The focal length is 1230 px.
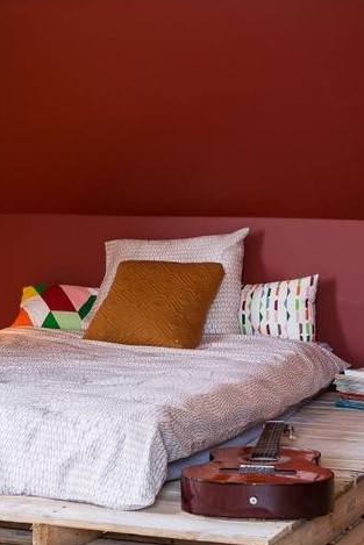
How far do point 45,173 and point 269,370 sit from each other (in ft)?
6.04

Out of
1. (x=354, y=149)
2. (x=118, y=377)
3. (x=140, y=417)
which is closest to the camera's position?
(x=140, y=417)

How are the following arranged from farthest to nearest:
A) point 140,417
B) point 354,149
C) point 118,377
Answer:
point 354,149, point 118,377, point 140,417

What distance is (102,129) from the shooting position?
574 centimetres

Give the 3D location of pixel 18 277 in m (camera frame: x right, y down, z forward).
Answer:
(-0.85, 0.02, 6.42)

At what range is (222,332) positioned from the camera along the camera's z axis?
557cm

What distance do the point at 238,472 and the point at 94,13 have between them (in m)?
2.30

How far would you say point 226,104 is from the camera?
5.43m

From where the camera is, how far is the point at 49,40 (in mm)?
5358

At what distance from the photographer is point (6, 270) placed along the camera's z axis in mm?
6431

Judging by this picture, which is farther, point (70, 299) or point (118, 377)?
point (70, 299)

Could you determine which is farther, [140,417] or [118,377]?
[118,377]

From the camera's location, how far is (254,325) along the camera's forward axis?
562 centimetres

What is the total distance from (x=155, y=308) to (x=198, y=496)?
1.88 m

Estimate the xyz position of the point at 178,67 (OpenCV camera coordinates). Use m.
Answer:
(-0.02, -0.89, 5.33)

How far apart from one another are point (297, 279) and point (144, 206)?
2.95ft

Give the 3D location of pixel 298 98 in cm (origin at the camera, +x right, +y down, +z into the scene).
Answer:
(50, -75, 528)

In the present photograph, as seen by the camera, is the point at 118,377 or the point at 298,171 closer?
the point at 118,377

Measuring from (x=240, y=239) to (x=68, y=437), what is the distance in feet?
6.98

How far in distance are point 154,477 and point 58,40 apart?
235 centimetres

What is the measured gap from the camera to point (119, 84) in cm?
548

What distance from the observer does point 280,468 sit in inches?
147

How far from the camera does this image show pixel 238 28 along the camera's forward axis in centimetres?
506
